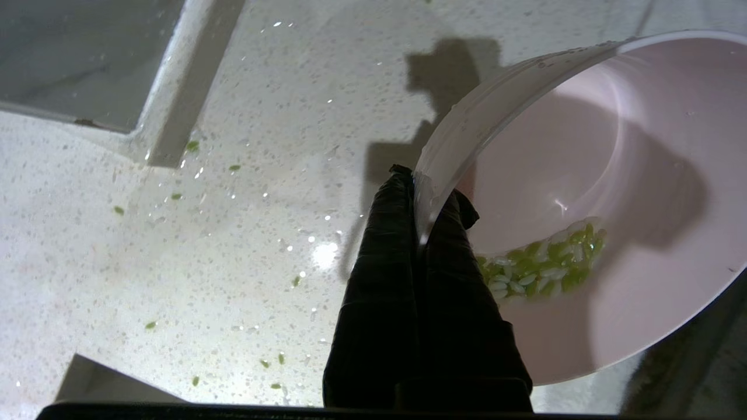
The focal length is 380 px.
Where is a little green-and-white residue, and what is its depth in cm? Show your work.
Position in the image: (543, 268)
Edges: (539, 241), (557, 293)
Span in pixels = sqrt((557 - 539)^2 + (293 - 241)^2) = 55 px
Real span: about 2.5 cm
Depth = focal length * real span / span in pixels = 380 * 2.5 / 55 = 17.3 cm
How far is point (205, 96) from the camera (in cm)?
29.8
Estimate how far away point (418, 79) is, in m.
0.315
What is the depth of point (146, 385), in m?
0.318
